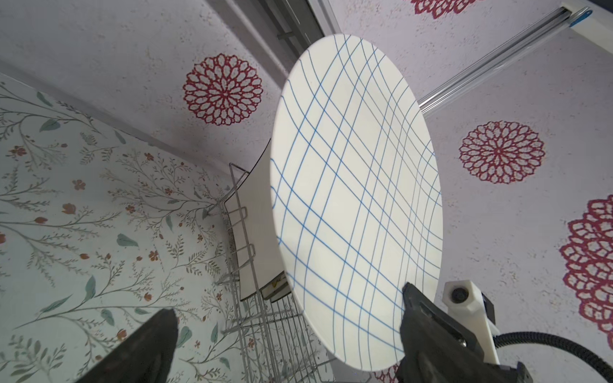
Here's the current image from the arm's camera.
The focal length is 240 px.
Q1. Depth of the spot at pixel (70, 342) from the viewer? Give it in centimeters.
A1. 24.7 cm or so.

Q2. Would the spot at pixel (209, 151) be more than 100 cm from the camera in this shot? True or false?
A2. false

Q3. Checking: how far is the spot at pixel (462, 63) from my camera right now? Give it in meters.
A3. Somewhere near 0.707 m.

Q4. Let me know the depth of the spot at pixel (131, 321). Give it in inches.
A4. It's roughly 12.0 in from the lens.

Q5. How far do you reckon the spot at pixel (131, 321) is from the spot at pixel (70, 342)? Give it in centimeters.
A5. About 6.5 cm, straight-line.

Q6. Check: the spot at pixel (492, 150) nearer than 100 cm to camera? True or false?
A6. true

